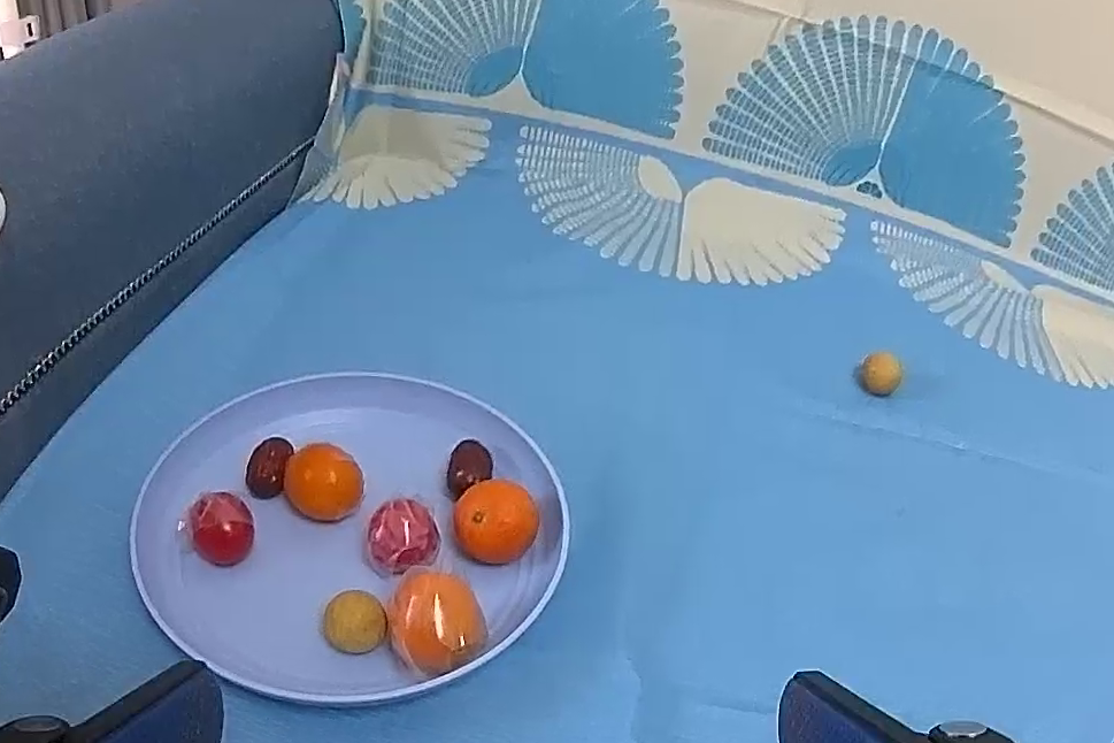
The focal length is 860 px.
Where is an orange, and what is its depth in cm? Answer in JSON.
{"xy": [321, 476], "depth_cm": 39.7}
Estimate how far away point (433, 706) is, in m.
0.34
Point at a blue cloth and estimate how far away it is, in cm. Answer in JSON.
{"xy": [1016, 550], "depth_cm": 42.0}
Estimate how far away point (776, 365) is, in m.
0.53
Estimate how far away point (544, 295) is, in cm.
57.4
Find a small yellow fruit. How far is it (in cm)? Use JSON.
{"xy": [352, 617], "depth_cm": 35.2}
